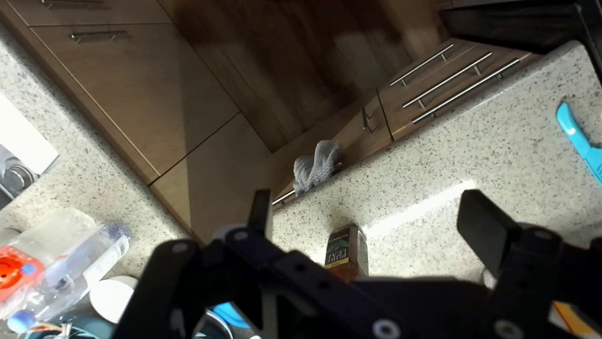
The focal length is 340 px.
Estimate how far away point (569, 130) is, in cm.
53.7
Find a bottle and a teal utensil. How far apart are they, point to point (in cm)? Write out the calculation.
Bottle: pixel (55, 295), depth: about 59.3 cm
Teal utensil: pixel (580, 142), depth: about 54.2 cm
Gap across the image: about 89.9 cm
Depth gap = 59.3 - 54.2 = 5.1 cm
Distance = sqrt(gap across the image^2 + depth gap^2) = sqrt(89.9^2 + 5.1^2) = 90.0 cm
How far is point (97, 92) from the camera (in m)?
0.783
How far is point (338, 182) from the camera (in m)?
0.639
